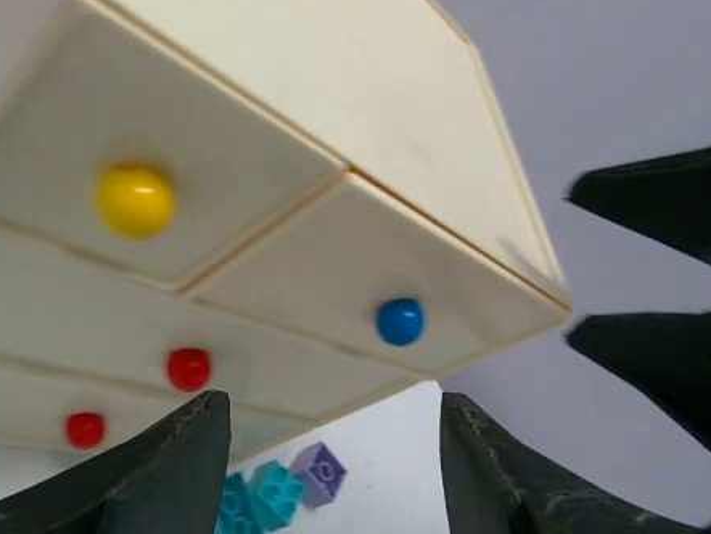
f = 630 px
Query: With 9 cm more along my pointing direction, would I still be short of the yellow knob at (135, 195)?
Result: No
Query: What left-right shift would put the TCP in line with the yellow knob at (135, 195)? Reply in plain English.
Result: The side-to-side move that centers the gripper on the yellow knob at (135, 195) is 48 mm left.
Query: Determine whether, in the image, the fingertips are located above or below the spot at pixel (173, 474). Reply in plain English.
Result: The fingertips appear above the spot at pixel (173, 474) in the image.
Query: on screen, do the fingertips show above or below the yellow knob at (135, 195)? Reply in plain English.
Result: The fingertips appear below the yellow knob at (135, 195) in the shot.
